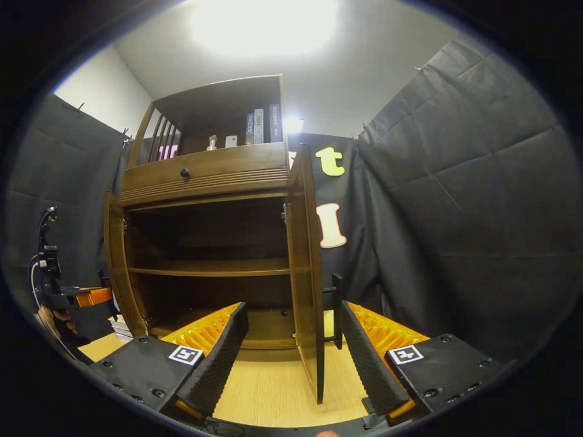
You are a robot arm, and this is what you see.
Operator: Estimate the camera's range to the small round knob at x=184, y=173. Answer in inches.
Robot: 18.6
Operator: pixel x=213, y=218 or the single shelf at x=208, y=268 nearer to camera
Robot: single shelf at x=208, y=268
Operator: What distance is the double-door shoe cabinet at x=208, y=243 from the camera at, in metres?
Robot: 0.822
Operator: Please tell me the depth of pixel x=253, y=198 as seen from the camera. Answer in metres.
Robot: 0.485
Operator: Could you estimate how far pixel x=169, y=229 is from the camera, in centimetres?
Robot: 75.6
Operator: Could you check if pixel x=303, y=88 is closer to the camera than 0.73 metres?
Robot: no
